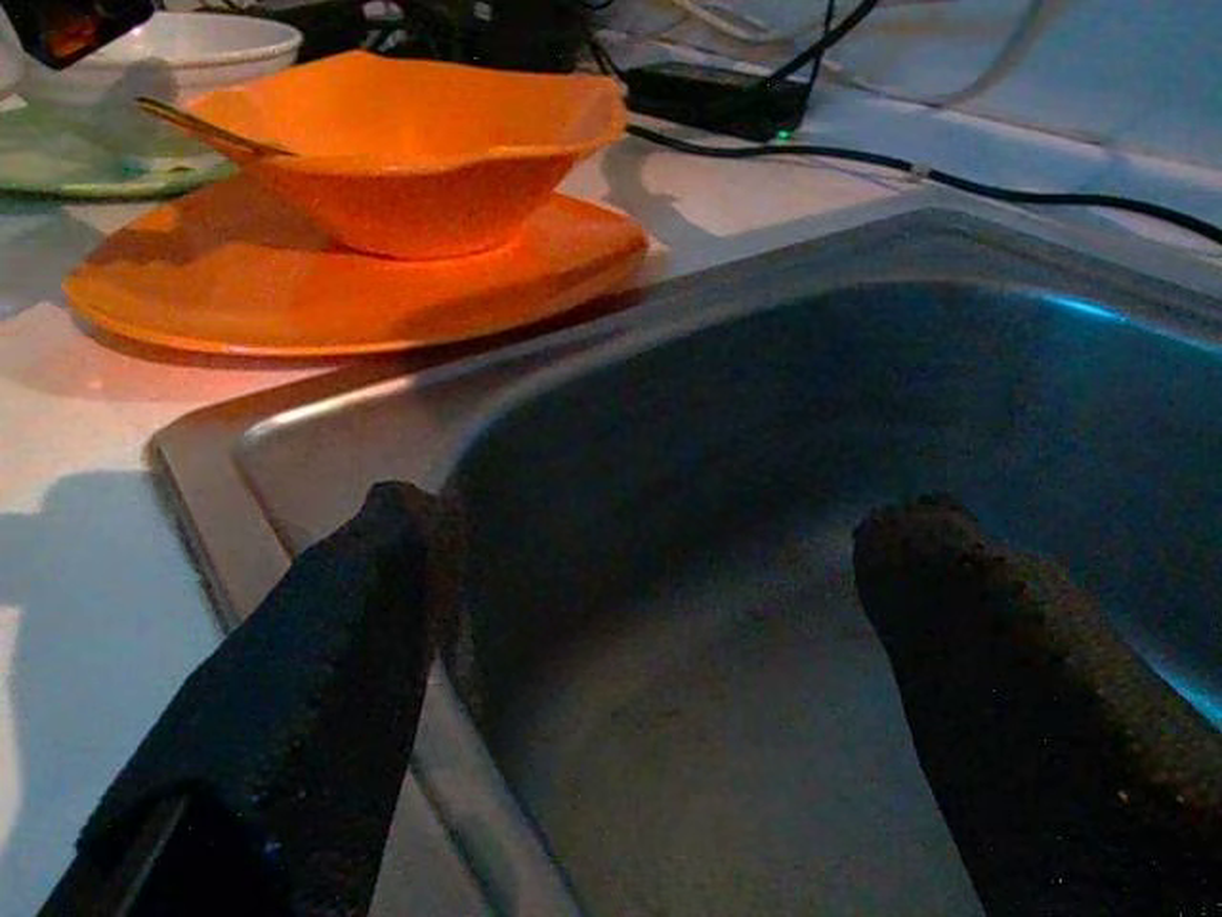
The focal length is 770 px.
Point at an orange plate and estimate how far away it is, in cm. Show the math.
Position in the image: (222, 272)
Endpoints: (90, 257), (618, 284)
Size in pixels = √((618 − 90)² + (284 − 257)²) = 529 px
Real size ≈ 22.1 cm
Distance from the camera = focal length × real size ÷ size in pixels = 770 × 22.1 ÷ 529 = 32.2 cm
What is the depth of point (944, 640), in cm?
8.4
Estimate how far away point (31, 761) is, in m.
0.160
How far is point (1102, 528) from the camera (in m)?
0.378
